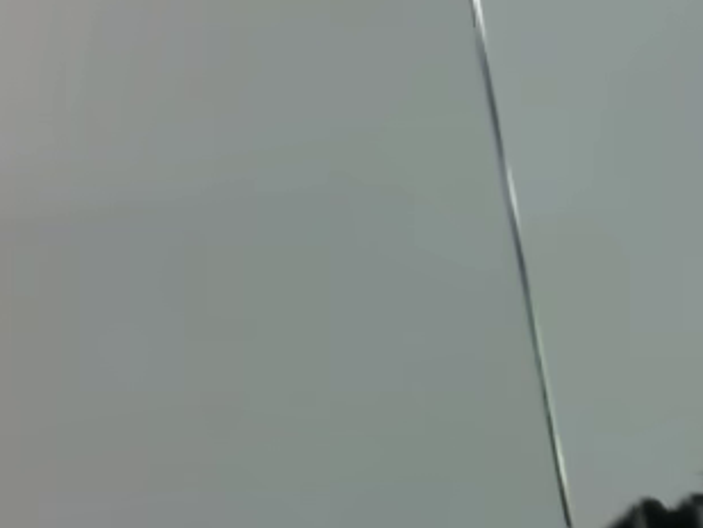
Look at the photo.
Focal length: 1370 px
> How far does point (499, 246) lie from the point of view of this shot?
0.831 m.
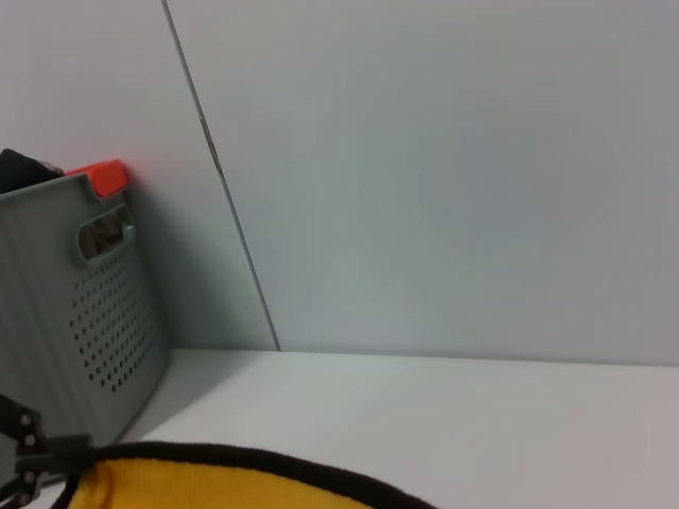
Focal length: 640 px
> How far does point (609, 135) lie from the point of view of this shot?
0.431 m.
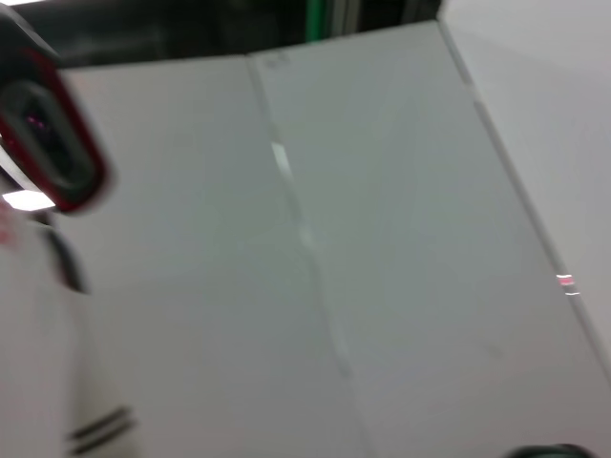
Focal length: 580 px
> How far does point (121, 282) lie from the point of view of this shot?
0.906 m.
